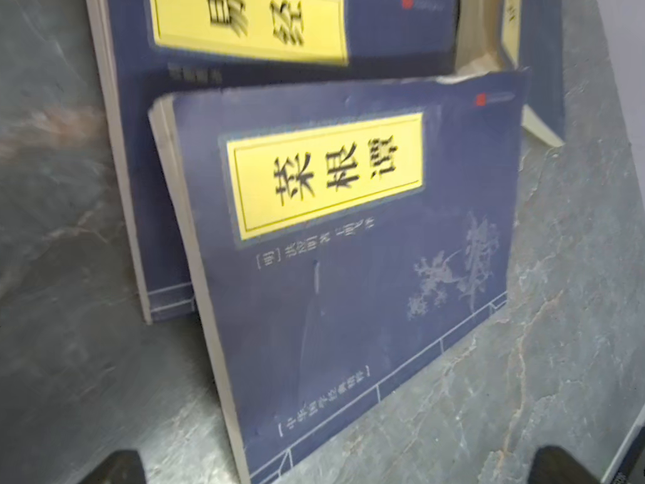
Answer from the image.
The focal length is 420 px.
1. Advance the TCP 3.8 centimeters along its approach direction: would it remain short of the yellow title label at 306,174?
yes
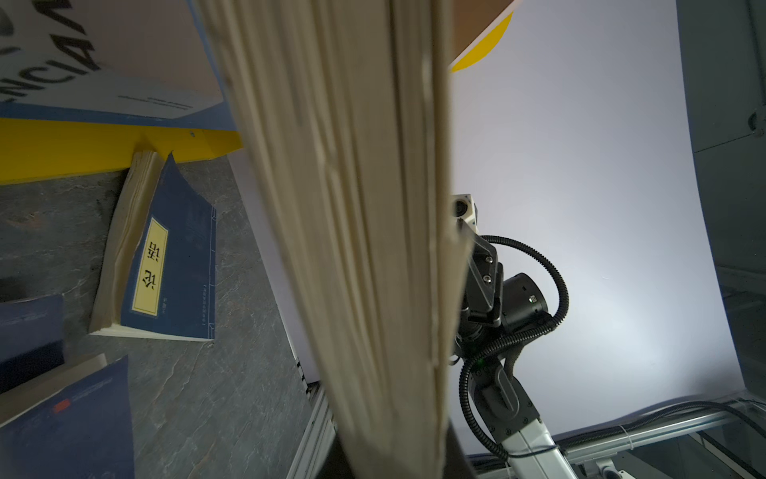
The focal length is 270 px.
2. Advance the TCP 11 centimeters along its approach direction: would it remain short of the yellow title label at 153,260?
yes
